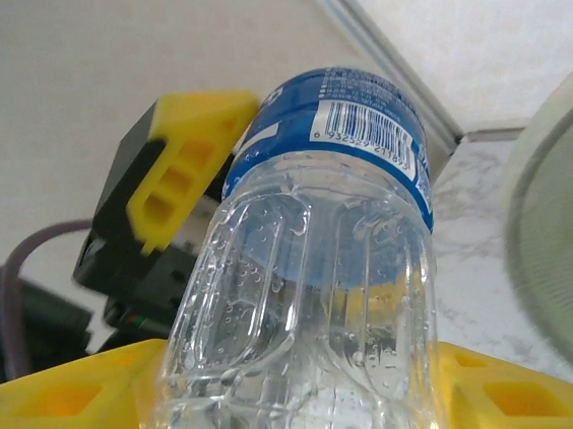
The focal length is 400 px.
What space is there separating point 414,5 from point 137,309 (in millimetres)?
660

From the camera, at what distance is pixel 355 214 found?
3.40 inches

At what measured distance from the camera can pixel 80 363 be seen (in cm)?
7.8

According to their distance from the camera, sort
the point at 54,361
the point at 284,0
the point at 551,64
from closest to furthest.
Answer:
the point at 54,361 → the point at 551,64 → the point at 284,0

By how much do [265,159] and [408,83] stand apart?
0.774 metres

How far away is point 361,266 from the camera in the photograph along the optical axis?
8.1 cm

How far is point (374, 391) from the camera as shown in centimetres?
6.8

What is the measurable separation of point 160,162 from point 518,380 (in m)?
0.110

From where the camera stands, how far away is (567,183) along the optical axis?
265mm

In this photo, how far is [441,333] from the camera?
57.1 cm

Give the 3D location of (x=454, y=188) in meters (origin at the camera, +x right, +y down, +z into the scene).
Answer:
(0.312, -0.049, 0.736)

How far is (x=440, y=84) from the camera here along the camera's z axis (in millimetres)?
758

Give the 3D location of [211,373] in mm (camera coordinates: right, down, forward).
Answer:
(-13, 28, 69)

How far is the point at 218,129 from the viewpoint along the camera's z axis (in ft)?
0.437

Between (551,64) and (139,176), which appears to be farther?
(551,64)

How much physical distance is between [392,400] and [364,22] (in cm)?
77.2

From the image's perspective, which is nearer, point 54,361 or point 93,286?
point 93,286

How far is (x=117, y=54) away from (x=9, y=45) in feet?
0.434

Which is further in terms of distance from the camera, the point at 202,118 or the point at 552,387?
the point at 202,118

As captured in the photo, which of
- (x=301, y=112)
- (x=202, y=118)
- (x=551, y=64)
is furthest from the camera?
(x=551, y=64)

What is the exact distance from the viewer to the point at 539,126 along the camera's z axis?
266 millimetres

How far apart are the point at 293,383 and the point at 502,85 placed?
73.6 centimetres

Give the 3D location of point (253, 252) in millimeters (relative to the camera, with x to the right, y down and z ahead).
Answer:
(-7, 8, 84)
